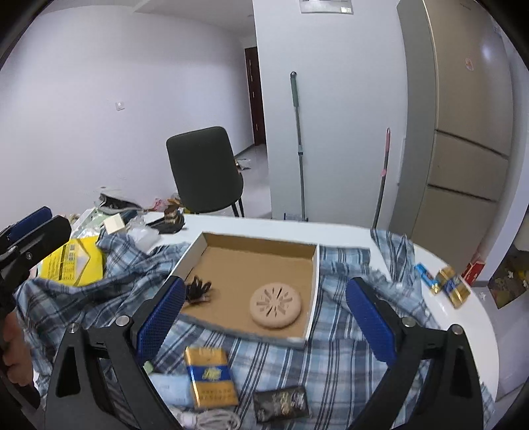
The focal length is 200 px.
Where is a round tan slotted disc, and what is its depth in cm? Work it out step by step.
Pixel: (274, 303)
Edge pixels: (249, 305), (301, 305)
Size in pixels = 301 - 249 = 52 px
Physical size ≈ 7.8 cm
Distance from the camera = focal length * physical size / size in pixels = 200 * 7.8 / 52 = 30.0 cm
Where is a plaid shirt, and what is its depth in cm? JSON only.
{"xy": [337, 367], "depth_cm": 20.5}
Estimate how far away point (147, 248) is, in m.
0.445
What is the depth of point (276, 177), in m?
1.487
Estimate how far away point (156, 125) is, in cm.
177.1
